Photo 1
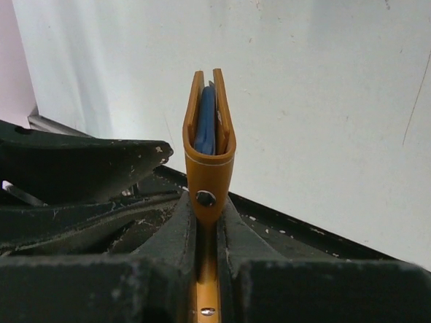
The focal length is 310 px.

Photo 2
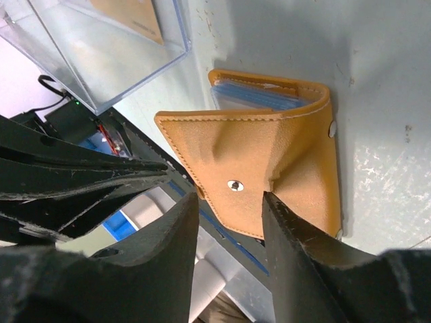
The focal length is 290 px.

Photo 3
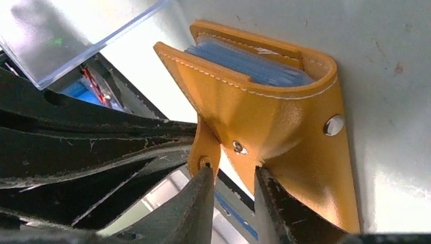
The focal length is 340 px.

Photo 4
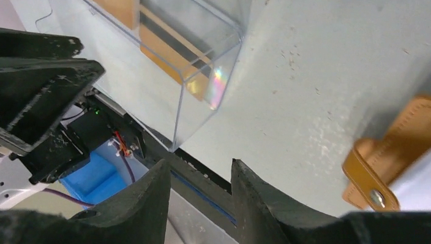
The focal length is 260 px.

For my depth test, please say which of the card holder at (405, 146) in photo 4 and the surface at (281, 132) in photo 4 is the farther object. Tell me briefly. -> The surface at (281, 132) in photo 4 is the more distant one.
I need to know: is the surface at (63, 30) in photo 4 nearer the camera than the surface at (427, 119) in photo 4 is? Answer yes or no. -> no
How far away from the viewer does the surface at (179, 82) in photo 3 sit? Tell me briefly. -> 13.0 centimeters or so.
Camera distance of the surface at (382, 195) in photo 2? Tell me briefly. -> It's about 12.3 centimeters away.
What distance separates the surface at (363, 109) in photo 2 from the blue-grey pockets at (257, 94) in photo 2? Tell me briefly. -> 4.8 centimeters
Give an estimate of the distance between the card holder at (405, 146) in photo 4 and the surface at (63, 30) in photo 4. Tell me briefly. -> It's about 44.2 centimeters.
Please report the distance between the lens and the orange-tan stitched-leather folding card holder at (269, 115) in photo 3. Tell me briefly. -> Its depth is about 9.7 centimeters.
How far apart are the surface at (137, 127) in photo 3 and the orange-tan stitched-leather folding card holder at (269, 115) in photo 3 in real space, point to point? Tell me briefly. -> About 7.6 centimeters, straight-line.
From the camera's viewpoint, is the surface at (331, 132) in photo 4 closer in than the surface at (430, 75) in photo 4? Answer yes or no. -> no
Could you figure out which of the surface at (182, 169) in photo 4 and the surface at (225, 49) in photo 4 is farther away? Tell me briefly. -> The surface at (182, 169) in photo 4 is deeper.
